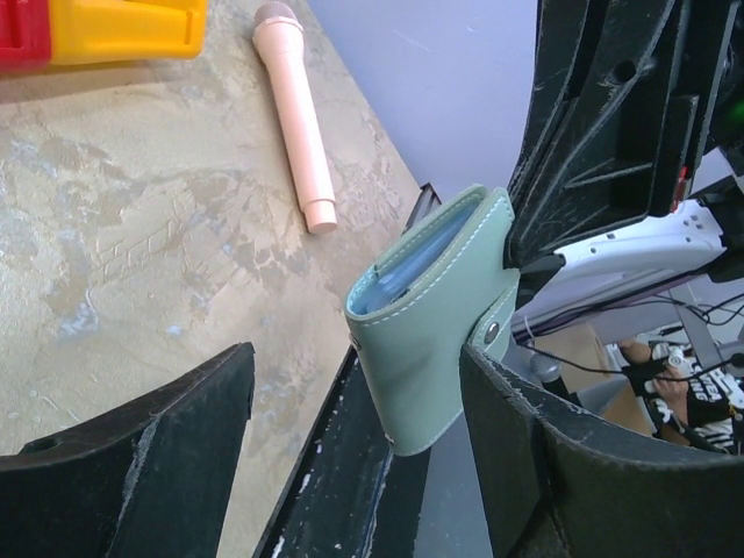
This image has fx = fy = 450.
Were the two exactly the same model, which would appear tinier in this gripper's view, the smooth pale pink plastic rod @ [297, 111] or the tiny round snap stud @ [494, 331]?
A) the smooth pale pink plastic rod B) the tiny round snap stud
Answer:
A
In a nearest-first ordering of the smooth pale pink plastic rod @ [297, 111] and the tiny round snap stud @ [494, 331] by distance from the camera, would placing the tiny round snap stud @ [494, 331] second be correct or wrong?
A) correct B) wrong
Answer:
B
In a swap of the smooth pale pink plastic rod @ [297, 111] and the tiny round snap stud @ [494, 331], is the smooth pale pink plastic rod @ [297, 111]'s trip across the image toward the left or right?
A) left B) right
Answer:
B
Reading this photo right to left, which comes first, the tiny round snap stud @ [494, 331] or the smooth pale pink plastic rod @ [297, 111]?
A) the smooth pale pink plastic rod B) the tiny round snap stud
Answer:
B
